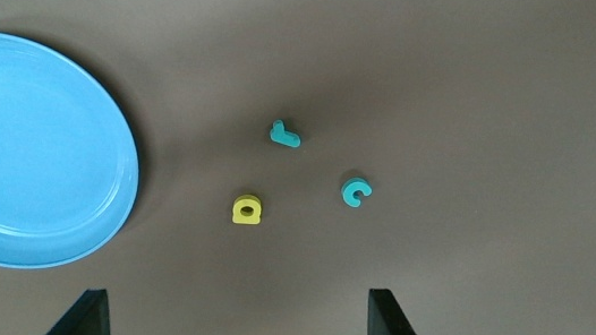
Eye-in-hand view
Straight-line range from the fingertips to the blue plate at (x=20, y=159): 273 millimeters.
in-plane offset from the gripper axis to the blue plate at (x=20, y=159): Left by 191 millimeters and up by 24 millimeters.
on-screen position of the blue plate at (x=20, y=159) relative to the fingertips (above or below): Above.
